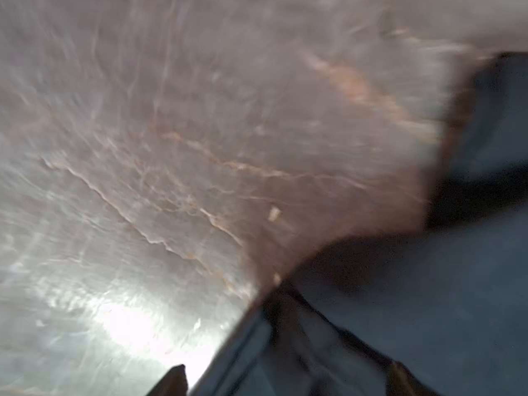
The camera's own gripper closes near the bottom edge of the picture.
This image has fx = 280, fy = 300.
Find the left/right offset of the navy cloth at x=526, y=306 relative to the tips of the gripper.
0.124 m to the right
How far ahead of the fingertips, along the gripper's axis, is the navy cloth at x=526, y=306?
0.047 m
